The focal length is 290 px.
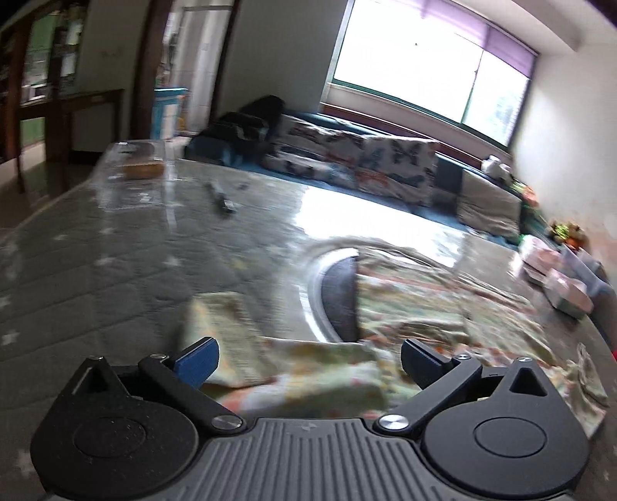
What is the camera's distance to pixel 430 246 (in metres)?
0.506

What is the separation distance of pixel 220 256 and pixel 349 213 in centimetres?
28.6

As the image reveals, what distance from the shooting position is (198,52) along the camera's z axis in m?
3.026

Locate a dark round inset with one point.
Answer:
[339, 300]

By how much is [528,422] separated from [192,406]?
87mm

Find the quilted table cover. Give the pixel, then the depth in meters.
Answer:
(115, 269), 0.265 meters

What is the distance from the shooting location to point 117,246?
0.971ft

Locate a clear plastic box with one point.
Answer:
(134, 165)

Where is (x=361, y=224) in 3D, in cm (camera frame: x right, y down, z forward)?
(9.1, -8.3, 50.8)

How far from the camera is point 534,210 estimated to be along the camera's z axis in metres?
1.896

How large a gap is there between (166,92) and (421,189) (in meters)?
2.891

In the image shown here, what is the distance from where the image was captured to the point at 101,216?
336 mm

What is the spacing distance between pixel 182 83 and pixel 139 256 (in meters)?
4.327

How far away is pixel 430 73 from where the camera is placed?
2186 mm

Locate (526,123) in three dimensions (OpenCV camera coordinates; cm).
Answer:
(233.0, -159.6, 212.9)

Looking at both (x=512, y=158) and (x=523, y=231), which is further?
(x=512, y=158)

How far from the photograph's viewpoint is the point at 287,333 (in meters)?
0.264

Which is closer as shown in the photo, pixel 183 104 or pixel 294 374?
pixel 294 374

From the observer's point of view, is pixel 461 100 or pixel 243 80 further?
pixel 461 100

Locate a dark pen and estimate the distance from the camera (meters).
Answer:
(221, 198), 0.451 meters

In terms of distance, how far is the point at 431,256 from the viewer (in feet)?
1.555
